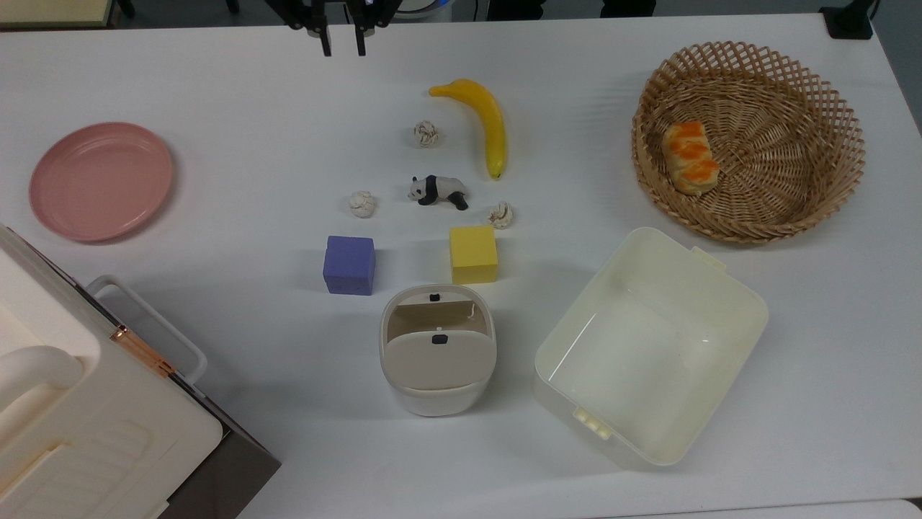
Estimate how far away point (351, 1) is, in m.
0.582
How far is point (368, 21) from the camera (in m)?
0.620
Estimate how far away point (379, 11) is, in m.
0.607
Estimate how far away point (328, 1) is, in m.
0.588
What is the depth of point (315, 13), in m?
0.592
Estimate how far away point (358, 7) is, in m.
0.590
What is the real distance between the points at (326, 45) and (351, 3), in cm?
7.0
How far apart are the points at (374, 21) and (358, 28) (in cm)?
1.7
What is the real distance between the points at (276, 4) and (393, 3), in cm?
10.6
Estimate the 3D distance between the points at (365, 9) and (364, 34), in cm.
2.4
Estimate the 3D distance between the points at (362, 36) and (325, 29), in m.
0.038
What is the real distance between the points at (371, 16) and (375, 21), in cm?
0.8
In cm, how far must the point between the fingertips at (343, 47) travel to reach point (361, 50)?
2.4
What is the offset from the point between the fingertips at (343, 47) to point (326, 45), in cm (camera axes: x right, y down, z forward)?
-1.3, 0.4, -2.2
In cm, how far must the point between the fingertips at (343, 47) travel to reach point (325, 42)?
2.8
